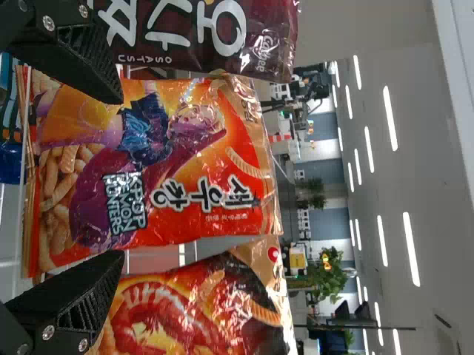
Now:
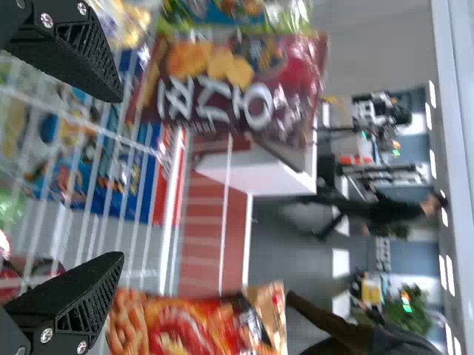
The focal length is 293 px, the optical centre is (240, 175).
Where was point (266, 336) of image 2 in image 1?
[268, 299]
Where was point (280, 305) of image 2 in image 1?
[278, 262]
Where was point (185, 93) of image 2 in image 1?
[127, 11]
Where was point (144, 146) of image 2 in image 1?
hidden
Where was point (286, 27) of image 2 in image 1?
out of view
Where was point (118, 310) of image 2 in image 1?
hidden
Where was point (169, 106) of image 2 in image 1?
[106, 27]
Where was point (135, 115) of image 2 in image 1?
hidden
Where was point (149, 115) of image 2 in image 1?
hidden
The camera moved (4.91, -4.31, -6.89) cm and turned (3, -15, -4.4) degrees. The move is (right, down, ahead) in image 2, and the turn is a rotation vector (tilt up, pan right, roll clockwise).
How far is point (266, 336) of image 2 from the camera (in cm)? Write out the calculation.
In image 1: (268, 299)
Lens distortion: small
Corrected for the turn = (268, 299) rotated by (-3, 15, 4.4) degrees = (340, 331)
Parallax in x = 340 - 266 = 74 px
Pixels from centre = 340 - 240 = 100 px
Depth = (focal length * move right - pixels from centre * move ahead) / parallax = (293 * 4.91 - 100 * (-6.89)) / 74 = (1438.63 - (-689)) / 74 = 2127.63 / 74 = 28.8 cm
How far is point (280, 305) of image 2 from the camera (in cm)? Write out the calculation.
In image 1: (278, 262)
Lens distortion: small
Corrected for the turn = (278, 262) rotated by (-3, 15, 4.4) degrees = (354, 292)
Parallax in x = 354 - 280 = 74 px
Pixels from centre = 354 - 240 = 114 px
Depth = (focal length * move right - pixels from centre * move ahead) / parallax = (293 * 4.91 - 114 * (-6.89)) / 74 = (1438.63 - (-785.46)) / 74 = 2224.09 / 74 = 30.1 cm
